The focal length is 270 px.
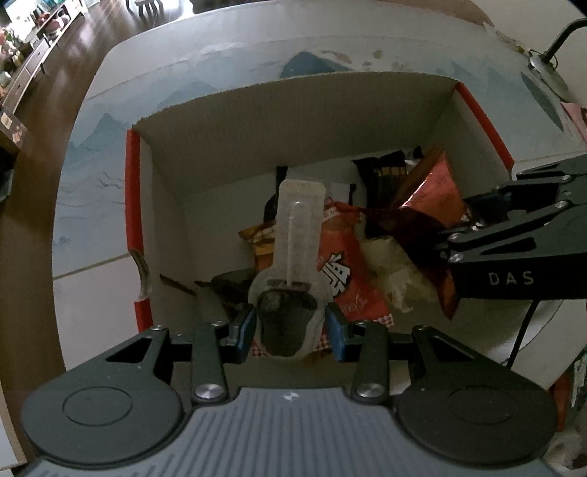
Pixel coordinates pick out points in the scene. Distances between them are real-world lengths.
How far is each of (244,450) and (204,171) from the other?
223 mm

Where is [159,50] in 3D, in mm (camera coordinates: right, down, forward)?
(-219, -325, 337)

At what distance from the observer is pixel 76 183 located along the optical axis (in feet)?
0.853

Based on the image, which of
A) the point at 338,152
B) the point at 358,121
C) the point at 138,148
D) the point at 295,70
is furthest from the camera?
the point at 295,70

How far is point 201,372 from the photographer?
0.220 feet

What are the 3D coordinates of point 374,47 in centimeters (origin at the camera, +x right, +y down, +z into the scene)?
(13.5, -32.0, 34.6)

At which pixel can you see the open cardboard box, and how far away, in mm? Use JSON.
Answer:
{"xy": [294, 121], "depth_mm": 205}

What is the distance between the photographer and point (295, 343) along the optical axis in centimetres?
14.8

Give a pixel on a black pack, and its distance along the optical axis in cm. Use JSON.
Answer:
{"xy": [385, 176], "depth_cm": 22.7}

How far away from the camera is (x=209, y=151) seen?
206 mm

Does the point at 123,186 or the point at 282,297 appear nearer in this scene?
the point at 282,297

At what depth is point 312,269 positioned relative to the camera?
14.9 cm

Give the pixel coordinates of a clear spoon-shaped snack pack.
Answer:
[294,264]

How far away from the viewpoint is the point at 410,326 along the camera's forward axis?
0.223 metres

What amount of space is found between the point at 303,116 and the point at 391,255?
12.8 cm

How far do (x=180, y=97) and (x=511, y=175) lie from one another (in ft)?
1.223

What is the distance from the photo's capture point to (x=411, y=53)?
35.0cm

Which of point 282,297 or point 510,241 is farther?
point 282,297

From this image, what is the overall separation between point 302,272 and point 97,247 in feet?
0.747

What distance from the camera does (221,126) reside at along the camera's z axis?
186 millimetres
